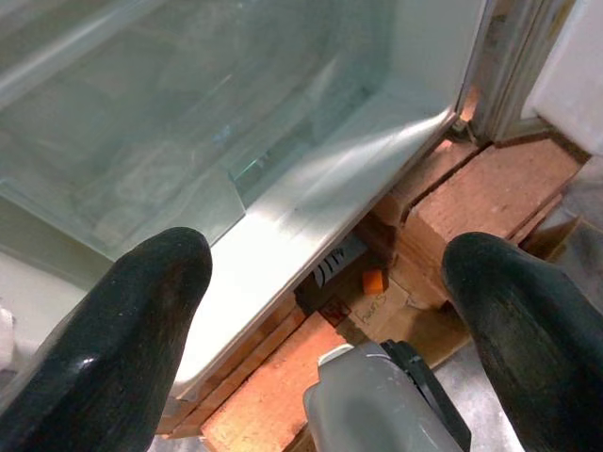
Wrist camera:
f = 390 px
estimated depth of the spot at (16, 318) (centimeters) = 19.1
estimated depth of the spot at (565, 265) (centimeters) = 58.0
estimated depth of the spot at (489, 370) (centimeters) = 8.1
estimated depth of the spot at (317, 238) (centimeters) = 36.3
